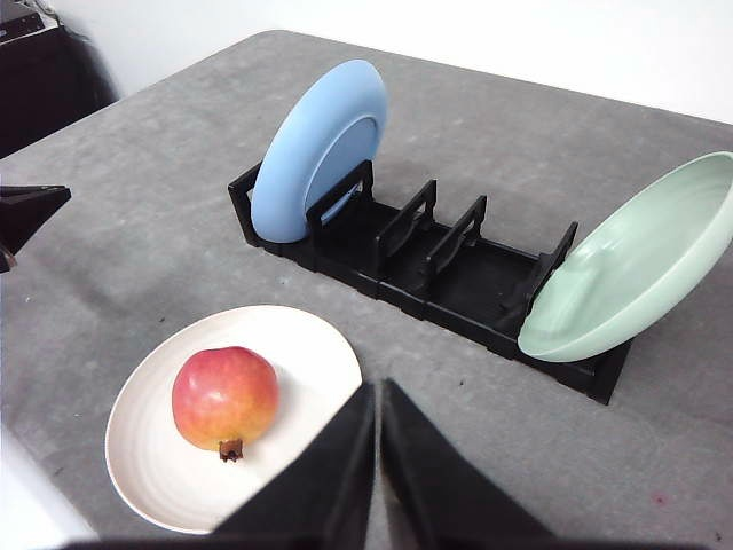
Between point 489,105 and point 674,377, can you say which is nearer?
point 674,377

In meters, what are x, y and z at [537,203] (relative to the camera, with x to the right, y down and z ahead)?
(0.184, -0.080, 0.593)

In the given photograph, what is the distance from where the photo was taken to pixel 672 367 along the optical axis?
42.9 centimetres

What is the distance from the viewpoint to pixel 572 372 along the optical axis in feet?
1.355

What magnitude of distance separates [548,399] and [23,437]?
435 mm

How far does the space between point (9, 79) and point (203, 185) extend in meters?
1.103

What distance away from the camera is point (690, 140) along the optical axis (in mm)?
653

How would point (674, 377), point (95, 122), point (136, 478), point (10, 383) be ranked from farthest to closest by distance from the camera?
point (95, 122), point (10, 383), point (674, 377), point (136, 478)

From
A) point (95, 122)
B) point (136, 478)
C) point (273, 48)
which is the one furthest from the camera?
point (273, 48)

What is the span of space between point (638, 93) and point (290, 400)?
0.630 meters

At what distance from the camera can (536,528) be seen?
6.7 cm

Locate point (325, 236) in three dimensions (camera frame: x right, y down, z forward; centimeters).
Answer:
(-5.3, -3.9, 54.3)

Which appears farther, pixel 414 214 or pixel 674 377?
pixel 414 214

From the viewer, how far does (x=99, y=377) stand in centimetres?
47.2

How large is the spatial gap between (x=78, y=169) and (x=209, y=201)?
9.01 inches

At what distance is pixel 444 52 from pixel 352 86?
0.481 metres

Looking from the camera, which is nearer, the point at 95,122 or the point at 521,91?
the point at 521,91

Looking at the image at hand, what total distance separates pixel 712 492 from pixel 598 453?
0.076 metres

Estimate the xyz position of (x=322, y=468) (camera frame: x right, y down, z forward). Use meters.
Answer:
(-0.009, 0.031, 0.082)

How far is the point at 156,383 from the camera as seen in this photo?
1.458 feet

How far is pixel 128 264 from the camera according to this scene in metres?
0.581

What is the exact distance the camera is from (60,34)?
57.01 inches

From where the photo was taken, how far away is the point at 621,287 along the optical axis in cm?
42.1
